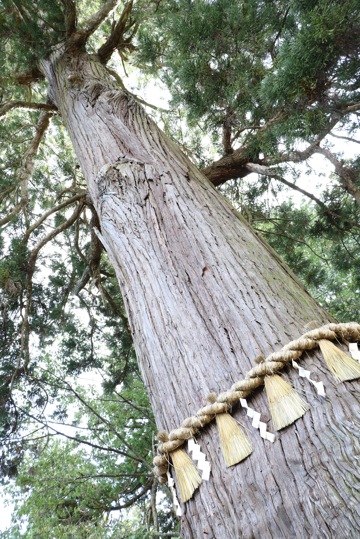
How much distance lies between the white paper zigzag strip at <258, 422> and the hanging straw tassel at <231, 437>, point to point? 0.16 m
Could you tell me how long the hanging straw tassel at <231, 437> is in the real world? 0.36 m
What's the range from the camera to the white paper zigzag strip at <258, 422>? 1.80 m
